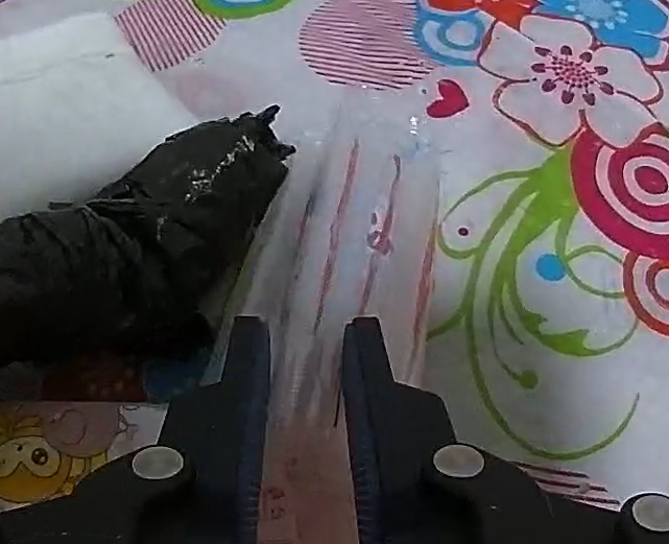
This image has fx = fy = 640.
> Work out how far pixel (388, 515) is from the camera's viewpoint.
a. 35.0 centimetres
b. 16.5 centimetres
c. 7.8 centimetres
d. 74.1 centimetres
c
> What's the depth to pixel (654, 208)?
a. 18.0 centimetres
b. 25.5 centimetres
a
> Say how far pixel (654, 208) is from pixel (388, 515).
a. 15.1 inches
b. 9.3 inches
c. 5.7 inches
c
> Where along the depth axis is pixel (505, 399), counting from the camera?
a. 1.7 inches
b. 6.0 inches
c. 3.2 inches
b
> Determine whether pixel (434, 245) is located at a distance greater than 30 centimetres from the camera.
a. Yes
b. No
b
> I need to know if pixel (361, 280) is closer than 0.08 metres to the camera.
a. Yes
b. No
b
